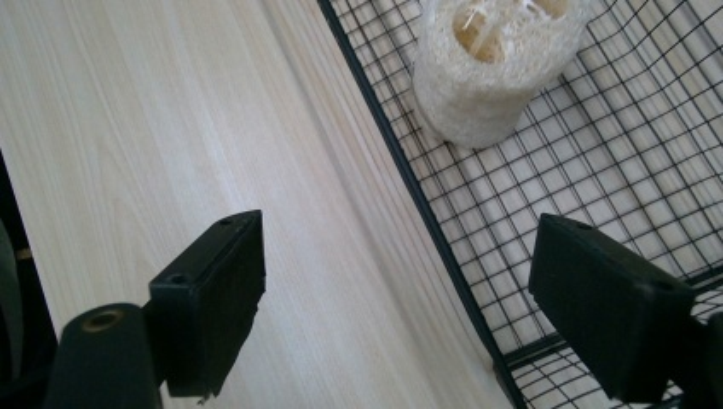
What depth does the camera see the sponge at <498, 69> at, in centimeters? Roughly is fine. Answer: The depth is 14 cm.
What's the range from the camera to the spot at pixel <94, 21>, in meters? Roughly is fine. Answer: 0.26 m or so.
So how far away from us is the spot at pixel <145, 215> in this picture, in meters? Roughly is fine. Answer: I'd say 0.24 m.
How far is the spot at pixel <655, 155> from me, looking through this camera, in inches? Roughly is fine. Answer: Somewhere near 8 in.
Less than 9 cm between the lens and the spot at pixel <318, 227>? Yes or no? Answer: no
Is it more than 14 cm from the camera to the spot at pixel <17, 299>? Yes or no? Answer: yes
